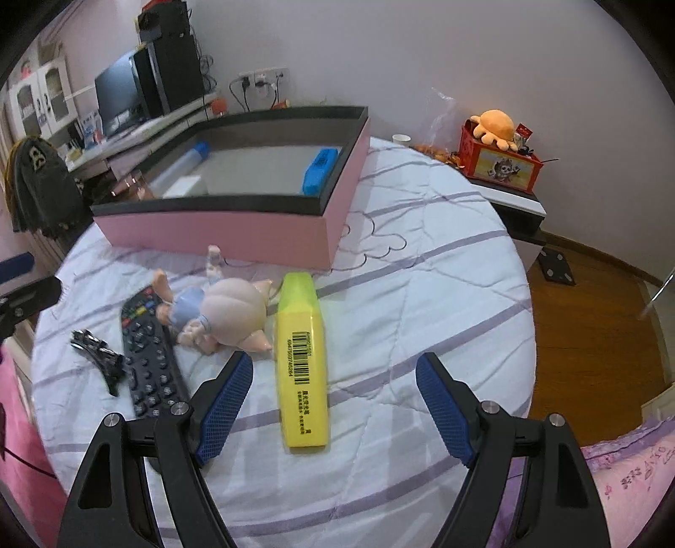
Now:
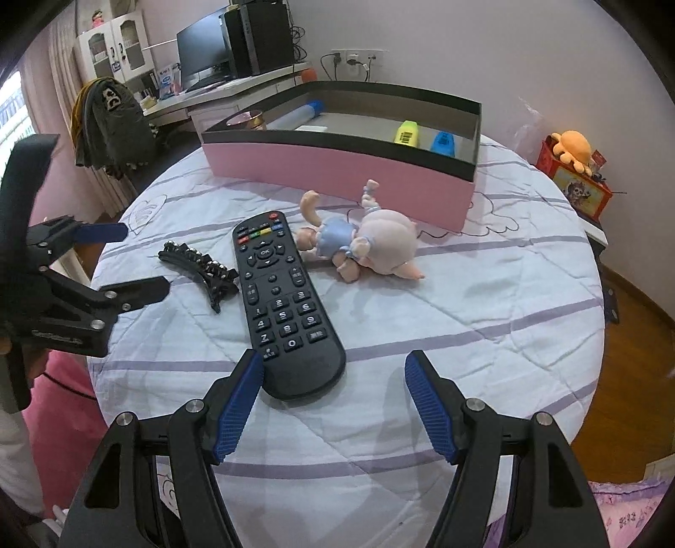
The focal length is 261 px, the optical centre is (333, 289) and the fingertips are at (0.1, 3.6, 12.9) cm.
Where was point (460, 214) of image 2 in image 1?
[322, 253]
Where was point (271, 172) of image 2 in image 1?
[151, 238]
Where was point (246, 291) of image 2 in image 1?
[129, 376]
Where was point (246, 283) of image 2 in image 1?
[128, 368]
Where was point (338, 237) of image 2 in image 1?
[187, 314]
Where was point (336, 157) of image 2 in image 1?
[196, 217]
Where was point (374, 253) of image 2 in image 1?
[215, 332]
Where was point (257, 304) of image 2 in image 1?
[136, 389]
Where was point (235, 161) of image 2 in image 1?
[122, 231]
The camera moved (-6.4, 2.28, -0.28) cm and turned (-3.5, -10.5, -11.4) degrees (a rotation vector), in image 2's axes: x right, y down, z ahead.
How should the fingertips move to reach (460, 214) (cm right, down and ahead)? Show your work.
Same point in image 1: (322, 253)
Lens distortion: too large to triangulate
Depth by eye ≈ 16.9 cm
Right of the camera ≈ 9.3 cm
Down from the camera ≈ -5.4 cm
Offset = (right, down, depth) - fingertips = (9.3, -5.4, 16.9) - (0.1, 3.6, 12.9) = (9.2, -9.0, 4.0) cm
If I closed now, would that point be between the fingertips? no
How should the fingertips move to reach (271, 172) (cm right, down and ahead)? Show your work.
Same point in image 1: (151, 238)
Lens distortion: too large to triangulate
Depth by eye ≈ 22.9 cm
Right of the camera ≈ -6.0 cm
Down from the camera ≈ -11.3 cm
Offset = (right, down, depth) - fingertips = (-6.0, -11.3, 22.9) - (0.1, 3.6, 12.9) = (-6.1, -14.9, 10.0) cm
If I closed now, would that point be between the fingertips? no
